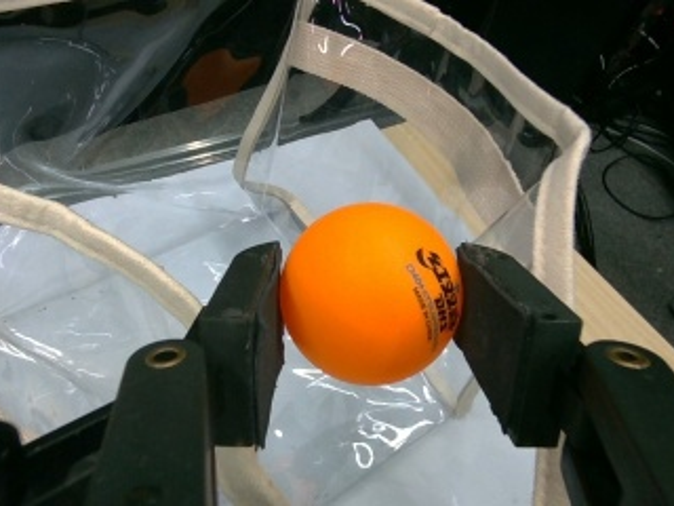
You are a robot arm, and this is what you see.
pixel (47,74) to the orange ball located at (371,292) dist: 19 centimeters
pixel (20,39) to pixel (135,237) dist: 18 centimeters
pixel (508,176) to pixel (407,429) dist: 17 centimeters
pixel (68,74) to pixel (289,319) dist: 18 centimeters
front-most of the orange ball located at (371,292), pixel (20,39): the orange ball located at (371,292)
depth at pixel (407,429): 28 centimeters
